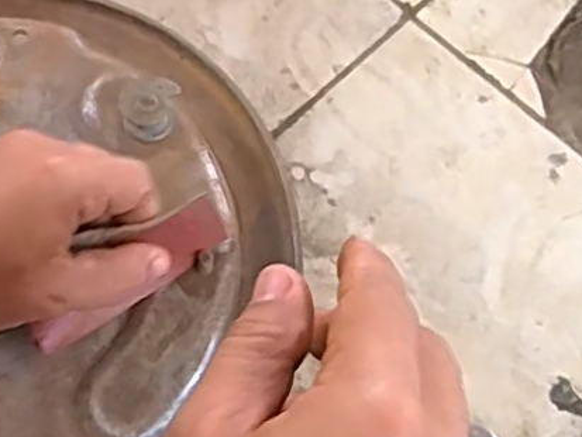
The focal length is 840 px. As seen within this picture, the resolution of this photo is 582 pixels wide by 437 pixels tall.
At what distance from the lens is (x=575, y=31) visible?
935mm

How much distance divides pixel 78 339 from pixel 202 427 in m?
0.17

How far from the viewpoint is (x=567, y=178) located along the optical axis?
0.87 m

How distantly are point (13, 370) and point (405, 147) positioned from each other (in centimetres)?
56.7

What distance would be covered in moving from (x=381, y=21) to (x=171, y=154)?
0.55 metres

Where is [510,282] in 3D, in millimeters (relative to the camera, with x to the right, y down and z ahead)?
(199, 59, 819)

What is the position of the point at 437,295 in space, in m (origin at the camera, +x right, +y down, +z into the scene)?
(0.132, 0.071, 0.810)

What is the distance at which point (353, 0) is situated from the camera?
91.6 cm

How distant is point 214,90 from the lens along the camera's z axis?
447 millimetres

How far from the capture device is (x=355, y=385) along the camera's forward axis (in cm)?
20.2

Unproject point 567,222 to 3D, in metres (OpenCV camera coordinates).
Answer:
(0.260, 0.003, 0.854)

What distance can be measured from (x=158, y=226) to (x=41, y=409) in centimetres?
9.5

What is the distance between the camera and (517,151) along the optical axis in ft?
2.87

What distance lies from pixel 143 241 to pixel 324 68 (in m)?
0.55

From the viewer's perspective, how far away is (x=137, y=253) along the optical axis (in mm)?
359

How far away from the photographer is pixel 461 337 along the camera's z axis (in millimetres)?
798

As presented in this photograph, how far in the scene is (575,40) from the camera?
931 millimetres
